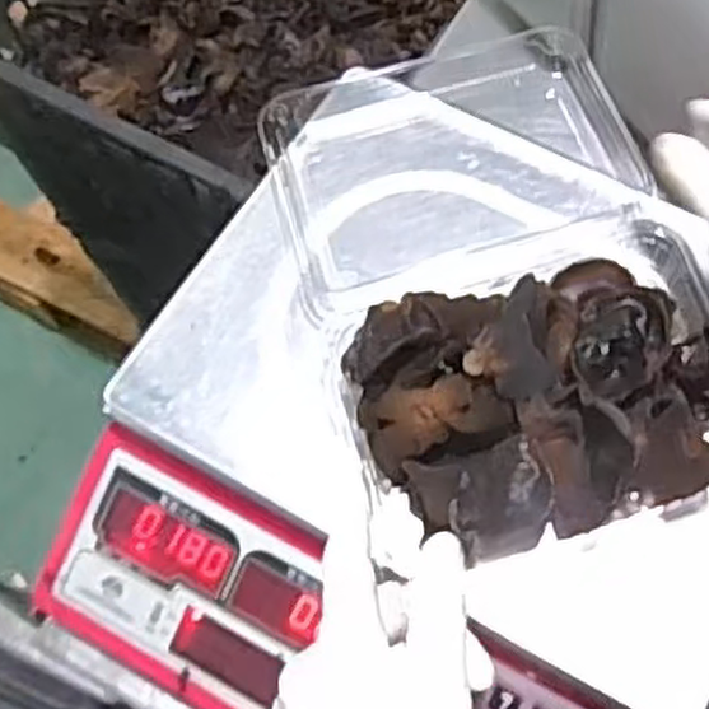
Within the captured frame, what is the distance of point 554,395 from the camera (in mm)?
399

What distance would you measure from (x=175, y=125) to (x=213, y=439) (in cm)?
37.5

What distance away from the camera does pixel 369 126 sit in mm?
510

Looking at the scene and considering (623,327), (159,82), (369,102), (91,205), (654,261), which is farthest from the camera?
(91,205)

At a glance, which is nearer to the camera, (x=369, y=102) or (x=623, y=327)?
(x=623, y=327)

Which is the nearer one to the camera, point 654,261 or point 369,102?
point 654,261

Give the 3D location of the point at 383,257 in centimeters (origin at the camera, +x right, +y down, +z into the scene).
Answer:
(1.5, -4.7, 48.2)

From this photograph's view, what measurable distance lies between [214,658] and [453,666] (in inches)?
6.51

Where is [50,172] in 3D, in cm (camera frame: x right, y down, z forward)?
(-27.3, -16.9, 94.0)

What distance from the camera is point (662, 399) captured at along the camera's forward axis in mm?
423

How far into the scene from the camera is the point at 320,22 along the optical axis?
0.78m

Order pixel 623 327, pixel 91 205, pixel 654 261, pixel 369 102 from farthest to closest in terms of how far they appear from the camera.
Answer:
pixel 91 205
pixel 369 102
pixel 654 261
pixel 623 327

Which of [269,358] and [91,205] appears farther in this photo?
[91,205]

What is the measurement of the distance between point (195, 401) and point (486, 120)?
7.86 inches

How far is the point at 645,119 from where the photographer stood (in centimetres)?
56.9

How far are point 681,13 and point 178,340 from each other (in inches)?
11.67

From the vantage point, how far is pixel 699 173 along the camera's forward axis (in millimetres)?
398

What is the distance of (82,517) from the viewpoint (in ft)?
1.67

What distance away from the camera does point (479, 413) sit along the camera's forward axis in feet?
1.34

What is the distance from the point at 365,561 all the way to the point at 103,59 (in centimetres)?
54.6

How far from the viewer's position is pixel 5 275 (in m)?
1.34

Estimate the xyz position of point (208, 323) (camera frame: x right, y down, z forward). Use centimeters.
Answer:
(-6.7, -1.6, 48.5)

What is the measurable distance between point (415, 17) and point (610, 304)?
0.46 metres
